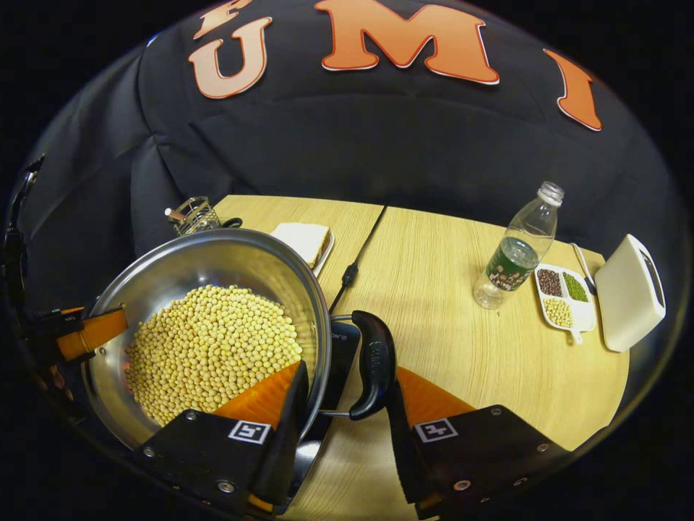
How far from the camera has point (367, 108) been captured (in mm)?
350

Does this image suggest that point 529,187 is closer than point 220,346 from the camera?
No

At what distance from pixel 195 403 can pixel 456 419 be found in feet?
0.65

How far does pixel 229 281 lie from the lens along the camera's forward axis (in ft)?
0.71

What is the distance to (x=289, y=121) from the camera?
40.1cm

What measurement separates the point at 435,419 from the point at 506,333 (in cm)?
28.8

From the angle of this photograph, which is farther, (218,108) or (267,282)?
(218,108)

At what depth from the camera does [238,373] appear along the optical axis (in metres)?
0.16

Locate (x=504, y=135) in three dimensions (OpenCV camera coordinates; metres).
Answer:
(0.306, -0.275, 0.306)

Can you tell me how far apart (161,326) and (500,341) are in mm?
428

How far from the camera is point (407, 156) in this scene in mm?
419

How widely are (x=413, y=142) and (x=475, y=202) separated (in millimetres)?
205

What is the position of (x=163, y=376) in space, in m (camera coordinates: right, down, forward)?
(-0.171, 0.122, 0.138)

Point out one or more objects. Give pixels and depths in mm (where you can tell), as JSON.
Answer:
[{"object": "wire holder", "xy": [194, 214]}, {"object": "black induction cooktop", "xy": [341, 347]}, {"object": "steel pot", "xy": [215, 253], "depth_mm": 201}, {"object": "white box", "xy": [630, 293]}, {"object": "white plate", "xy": [325, 255]}, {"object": "black cable", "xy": [353, 267]}]

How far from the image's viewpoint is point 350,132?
403 millimetres

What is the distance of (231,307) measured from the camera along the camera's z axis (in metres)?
0.20

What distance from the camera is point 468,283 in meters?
0.34

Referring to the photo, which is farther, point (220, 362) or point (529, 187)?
point (529, 187)
